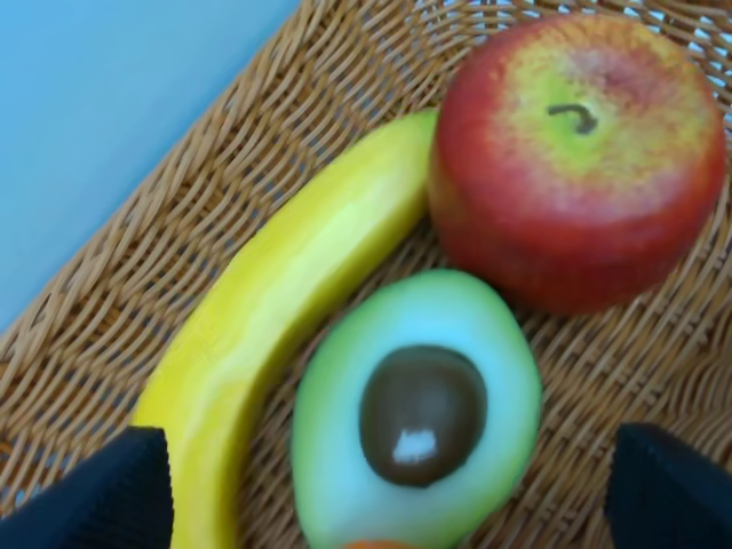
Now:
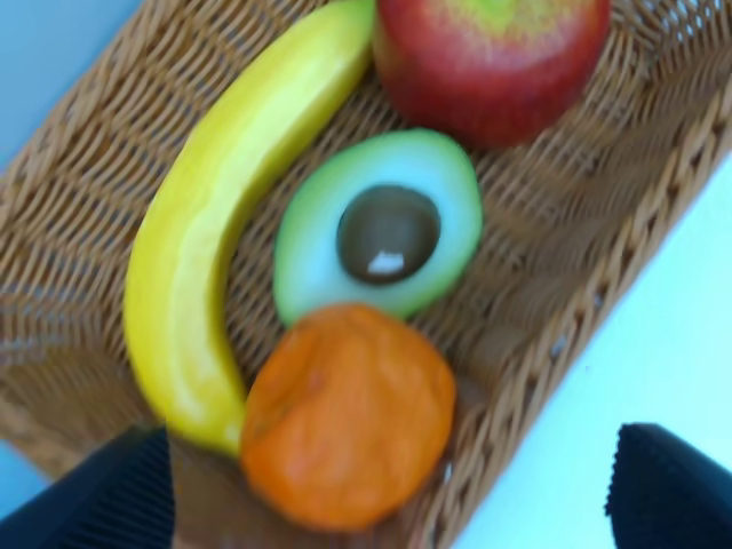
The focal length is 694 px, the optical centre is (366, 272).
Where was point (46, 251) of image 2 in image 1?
[32, 444]
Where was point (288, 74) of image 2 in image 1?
[330, 233]
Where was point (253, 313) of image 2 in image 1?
[277, 524]
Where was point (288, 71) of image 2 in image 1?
[330, 229]
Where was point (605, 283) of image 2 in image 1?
out of view
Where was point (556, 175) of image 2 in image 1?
[659, 349]
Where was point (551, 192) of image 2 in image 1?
[655, 370]
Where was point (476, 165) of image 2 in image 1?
[556, 334]
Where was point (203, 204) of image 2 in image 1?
[221, 389]
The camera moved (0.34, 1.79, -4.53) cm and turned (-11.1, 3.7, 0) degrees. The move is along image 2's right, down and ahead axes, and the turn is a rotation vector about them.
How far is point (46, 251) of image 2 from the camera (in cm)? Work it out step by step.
Same point in image 1: (32, 444)
Lens distortion: small
Without the rotation = (32, 444) rotated by (11.1, -3.7, 0) degrees = (-14, 309)
Shift in x = -14 - 46 = -60 px
Pixels from centre = -14 - 366 = -380 px
Depth = (focal length * move right - pixels from centre * move ahead) / shift = (694 * 0.34 - (-380) * (-4.53)) / (-60) = (235.96 - 1721.4) / (-60) = -1485.44 / (-60) = 24.8 cm
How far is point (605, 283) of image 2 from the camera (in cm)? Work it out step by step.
Same point in image 1: out of view, so can't triangulate
Depth ~ 20.4 cm
